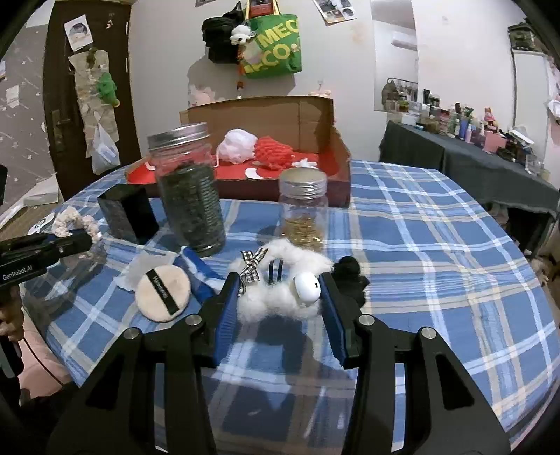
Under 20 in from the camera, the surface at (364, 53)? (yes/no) No.
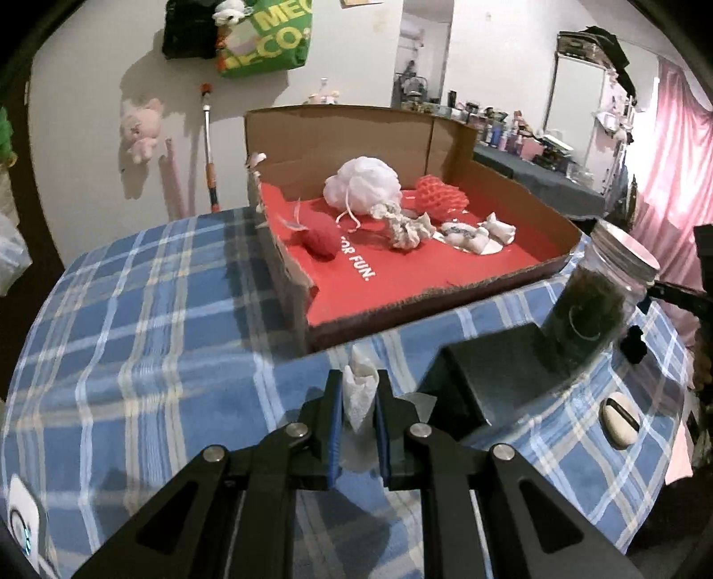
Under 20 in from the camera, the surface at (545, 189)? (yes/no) No.
